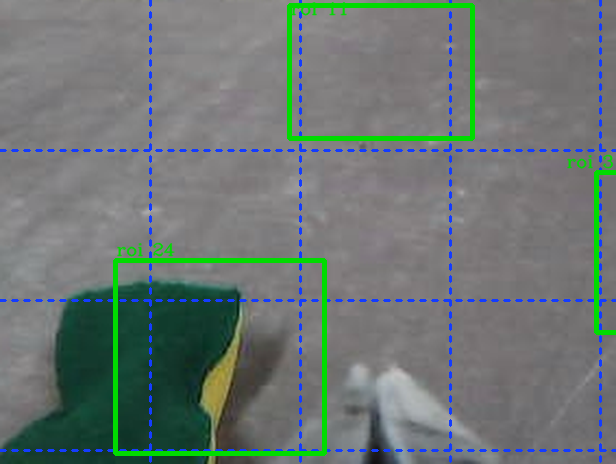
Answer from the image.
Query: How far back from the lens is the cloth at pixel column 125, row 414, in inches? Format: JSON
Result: {"answer_in": 12.4}
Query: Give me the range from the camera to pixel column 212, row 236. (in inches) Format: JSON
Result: {"answer_in": 18.8}
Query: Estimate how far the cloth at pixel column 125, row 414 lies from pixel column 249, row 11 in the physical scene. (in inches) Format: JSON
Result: {"answer_in": 20.3}
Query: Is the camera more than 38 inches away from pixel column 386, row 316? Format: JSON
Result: {"answer": false}
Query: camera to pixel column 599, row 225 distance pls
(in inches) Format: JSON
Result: {"answer_in": 17.6}
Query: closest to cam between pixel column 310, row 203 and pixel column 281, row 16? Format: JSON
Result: {"answer": "pixel column 310, row 203"}
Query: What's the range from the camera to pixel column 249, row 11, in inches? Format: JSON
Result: {"answer_in": 30.6}
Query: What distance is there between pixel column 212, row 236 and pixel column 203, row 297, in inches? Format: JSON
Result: {"answer_in": 4.4}
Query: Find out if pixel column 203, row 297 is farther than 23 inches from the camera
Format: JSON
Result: {"answer": false}
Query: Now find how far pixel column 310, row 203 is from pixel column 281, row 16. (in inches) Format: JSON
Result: {"answer_in": 12.1}
